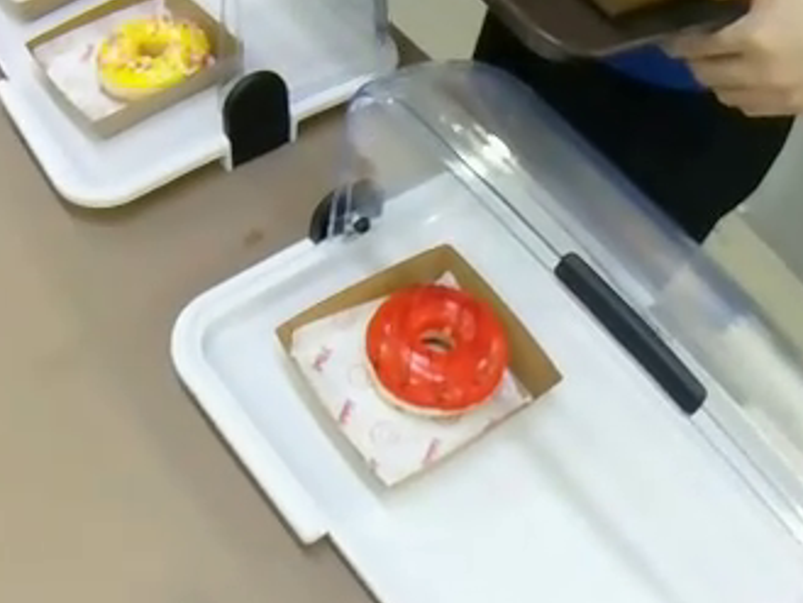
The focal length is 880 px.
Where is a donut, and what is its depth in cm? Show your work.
Position in the image: (438, 347)
Edges: (367, 350), (508, 350)
Apparent size = 508 − 367 = 141 px
True size ≈ 9.1 cm
Depth = focal length × true size / apparent size = 880 × 9.1 / 141 = 56.8 cm
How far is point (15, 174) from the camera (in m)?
0.621
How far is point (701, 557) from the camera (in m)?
0.551
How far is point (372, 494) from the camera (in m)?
0.539
